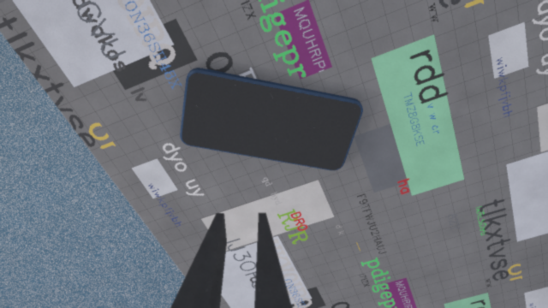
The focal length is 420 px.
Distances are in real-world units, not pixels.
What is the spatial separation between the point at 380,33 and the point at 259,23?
0.316ft

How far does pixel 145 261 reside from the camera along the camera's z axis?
1741 millimetres

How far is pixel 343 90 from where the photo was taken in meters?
0.360

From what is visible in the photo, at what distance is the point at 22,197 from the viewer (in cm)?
156.0

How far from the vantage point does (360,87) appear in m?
0.359

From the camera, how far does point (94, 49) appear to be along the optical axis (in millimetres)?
338

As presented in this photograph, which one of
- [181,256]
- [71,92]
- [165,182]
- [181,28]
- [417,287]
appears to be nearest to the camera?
[181,28]

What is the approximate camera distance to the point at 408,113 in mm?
372

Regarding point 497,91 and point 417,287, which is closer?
point 497,91

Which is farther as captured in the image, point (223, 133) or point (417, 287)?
point (417, 287)

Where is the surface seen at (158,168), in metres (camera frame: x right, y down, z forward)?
(-0.109, 0.013, 0.399)

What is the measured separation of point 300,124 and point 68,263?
1696 millimetres

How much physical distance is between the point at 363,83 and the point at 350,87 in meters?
0.011

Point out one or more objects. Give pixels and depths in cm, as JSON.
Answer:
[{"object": "phone", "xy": [268, 120], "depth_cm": 36.5}]

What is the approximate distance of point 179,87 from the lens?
1.170 feet

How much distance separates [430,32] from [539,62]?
9.8 cm

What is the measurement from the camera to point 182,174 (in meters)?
0.403

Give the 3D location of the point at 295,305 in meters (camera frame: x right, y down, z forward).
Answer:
(0.026, 0.180, 0.505)
